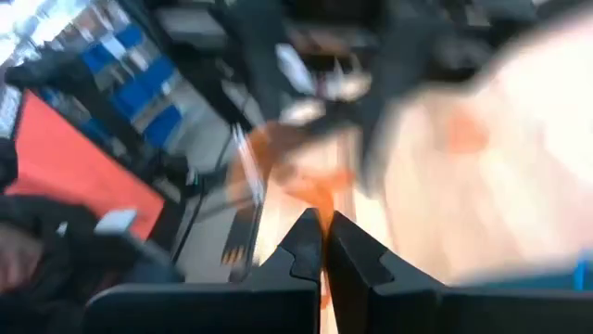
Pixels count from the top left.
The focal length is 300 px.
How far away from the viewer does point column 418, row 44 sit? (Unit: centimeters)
Maybe 12.7 centimeters.
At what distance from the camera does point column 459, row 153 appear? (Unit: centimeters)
Estimated at 39.2 centimeters.
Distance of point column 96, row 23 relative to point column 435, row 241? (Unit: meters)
4.007 meters or so.
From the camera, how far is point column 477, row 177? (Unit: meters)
0.353 meters.
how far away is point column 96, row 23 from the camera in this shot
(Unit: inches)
I'd say 125.1 inches.
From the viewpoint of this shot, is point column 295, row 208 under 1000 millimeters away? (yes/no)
yes
